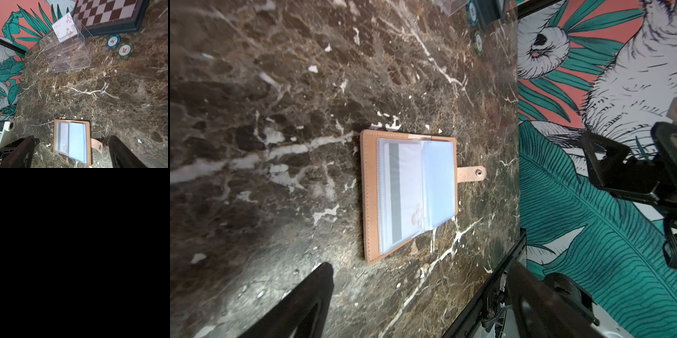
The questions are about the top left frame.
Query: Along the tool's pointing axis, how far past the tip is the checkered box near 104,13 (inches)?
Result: 10.4 inches
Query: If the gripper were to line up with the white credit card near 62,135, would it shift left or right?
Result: Left
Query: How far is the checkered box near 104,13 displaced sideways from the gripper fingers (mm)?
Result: 101 millimetres to the right
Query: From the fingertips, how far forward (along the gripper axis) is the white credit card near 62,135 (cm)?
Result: 16.4 centimetres
